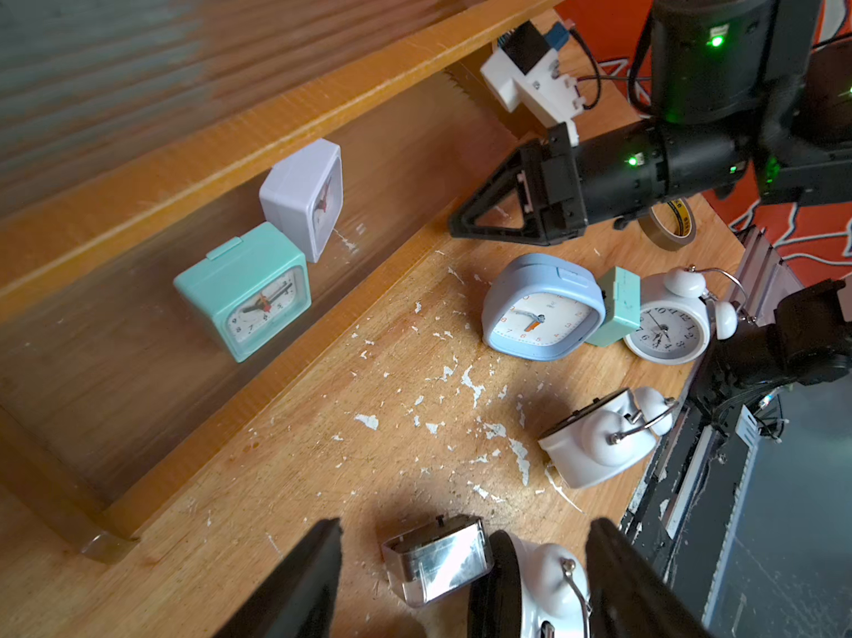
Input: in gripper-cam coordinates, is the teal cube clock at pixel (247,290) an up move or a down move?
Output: up
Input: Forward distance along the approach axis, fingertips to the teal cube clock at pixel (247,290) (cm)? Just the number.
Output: 12.9
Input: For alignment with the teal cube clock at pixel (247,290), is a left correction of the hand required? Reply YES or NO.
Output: YES.
